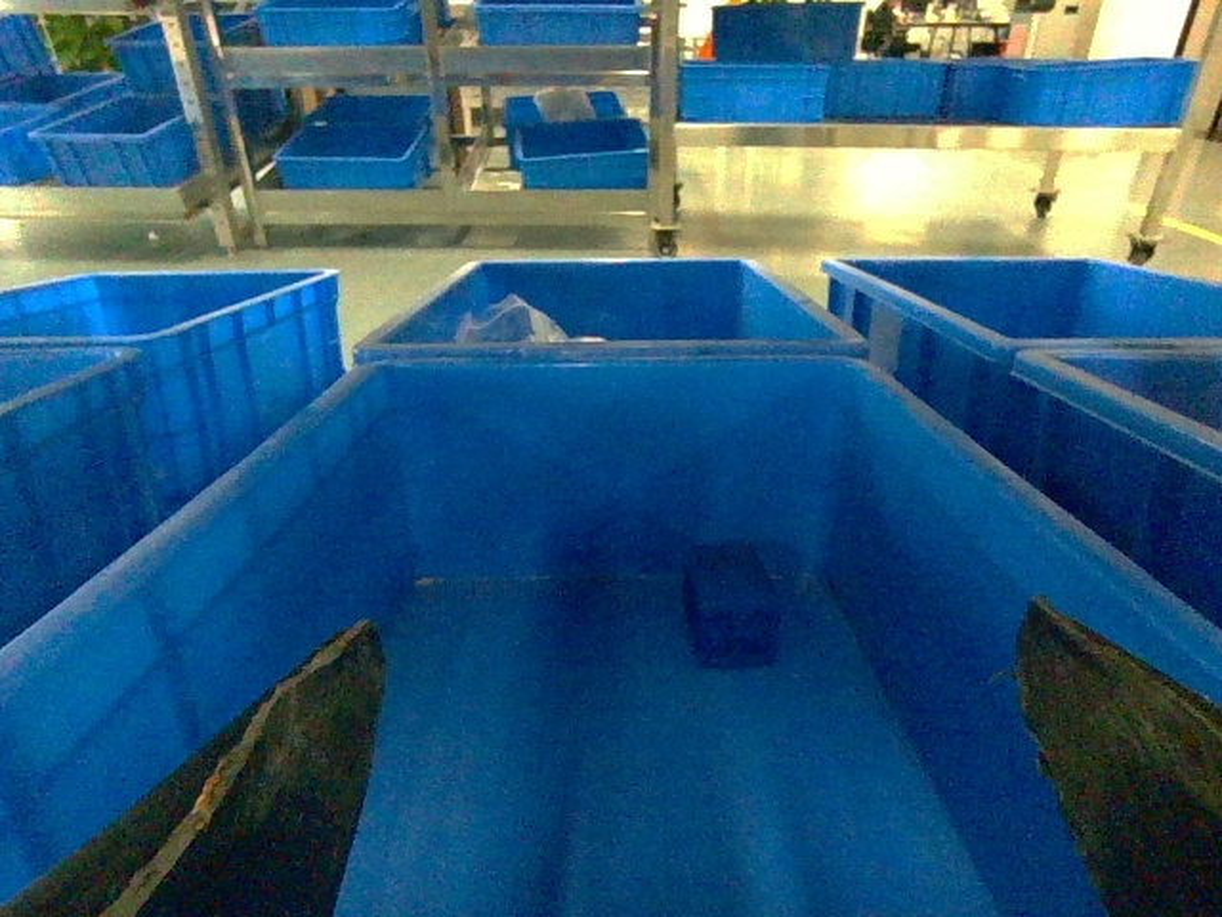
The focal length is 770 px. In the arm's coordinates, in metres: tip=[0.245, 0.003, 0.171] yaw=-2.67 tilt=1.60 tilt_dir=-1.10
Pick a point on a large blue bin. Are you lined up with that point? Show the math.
Large blue bin: pixel (287, 499)
Spot straight below the gripper: below the image
Gap right in the image ≈ -0.158 m
Gap up in the image ≈ 0.218 m
Image right, in the arm's axes = (cos(yaw), sin(yaw)) = (cos(-2.67), sin(-2.67)) = (-0.891, -0.454)
Image up, in the arm's axes = (-sin(yaw), cos(yaw)) = (0.454, -0.891)
Move = gap right × image right + gap up × image up = -0.158 × (-0.891, -0.454) + 0.218 × (0.454, -0.891) = (0.240, -0.123) m
Target = tip + move = (0.245, 0.003) + (0.240, -0.123) = (0.485, -0.120) m
Distance to move = √(0.240² + (-0.123)²) = 0.270 m
Lined up (within 0.02 m)? 0.270 ≥ 0.02, so no
